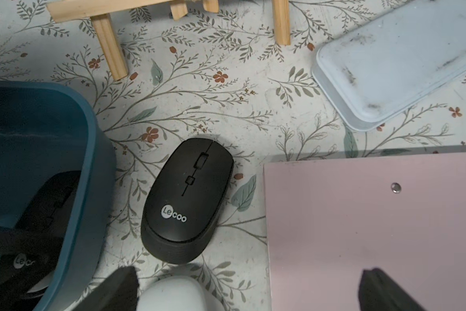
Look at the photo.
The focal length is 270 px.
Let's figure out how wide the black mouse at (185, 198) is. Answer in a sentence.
The black mouse at (185, 198) is roughly 2.3 inches across.
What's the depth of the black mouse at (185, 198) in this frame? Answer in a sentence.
Relative to the camera, the black mouse at (185, 198) sits at a depth of 8.3 inches.
